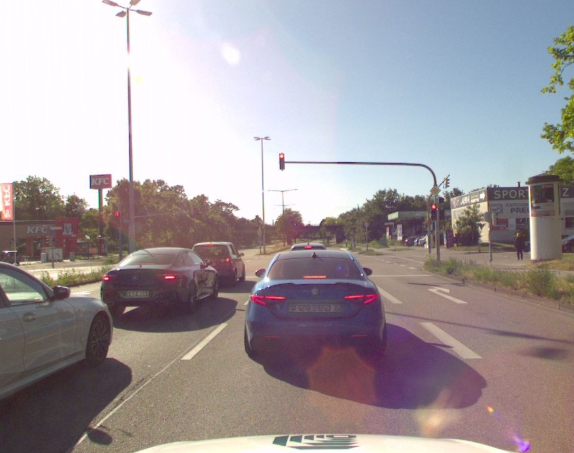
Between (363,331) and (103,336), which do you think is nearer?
(363,331)

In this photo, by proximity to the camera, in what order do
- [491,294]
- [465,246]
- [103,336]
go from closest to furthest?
[103,336] < [491,294] < [465,246]

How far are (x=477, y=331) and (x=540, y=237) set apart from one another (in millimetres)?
17340

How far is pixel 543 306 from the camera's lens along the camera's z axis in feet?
37.4

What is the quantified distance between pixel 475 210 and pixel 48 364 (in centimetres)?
5324

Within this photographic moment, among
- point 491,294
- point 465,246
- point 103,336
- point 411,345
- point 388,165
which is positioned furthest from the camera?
point 465,246

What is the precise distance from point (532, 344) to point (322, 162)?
781 inches

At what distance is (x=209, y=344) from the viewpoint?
7695mm

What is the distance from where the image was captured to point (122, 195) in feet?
239

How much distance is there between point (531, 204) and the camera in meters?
23.9

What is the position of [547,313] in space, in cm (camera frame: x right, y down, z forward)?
(544, 179, 1038)

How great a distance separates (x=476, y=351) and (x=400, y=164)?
20.2 metres

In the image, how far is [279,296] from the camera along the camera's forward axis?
6269 mm

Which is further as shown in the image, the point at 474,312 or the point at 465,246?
the point at 465,246

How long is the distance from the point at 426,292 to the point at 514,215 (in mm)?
45696

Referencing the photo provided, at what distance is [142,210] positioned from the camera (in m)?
74.9

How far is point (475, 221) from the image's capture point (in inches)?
2076

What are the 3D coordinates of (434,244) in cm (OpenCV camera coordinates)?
(1790, 211, 6093)

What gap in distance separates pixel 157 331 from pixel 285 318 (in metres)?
3.71

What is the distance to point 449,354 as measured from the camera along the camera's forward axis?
6668mm

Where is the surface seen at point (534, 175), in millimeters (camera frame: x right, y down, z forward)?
(11666, -2357, 23565)

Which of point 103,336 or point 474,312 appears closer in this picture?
point 103,336

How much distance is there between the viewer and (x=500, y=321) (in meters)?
9.47
